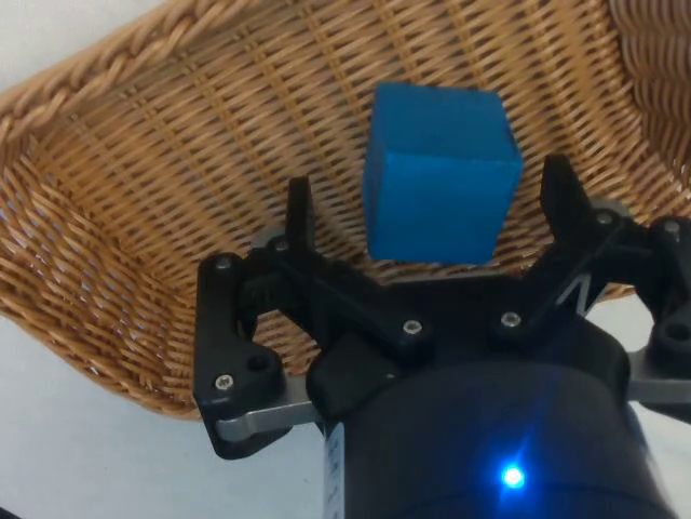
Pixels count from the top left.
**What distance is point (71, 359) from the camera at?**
303 millimetres.

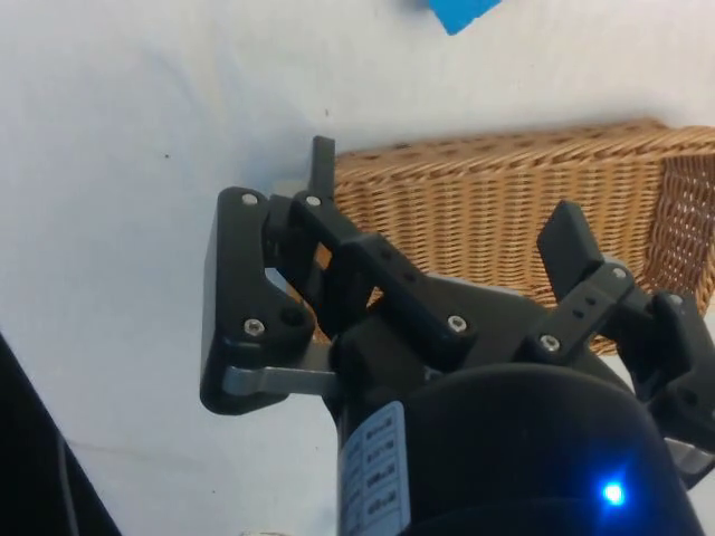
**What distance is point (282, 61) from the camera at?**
421 millimetres.

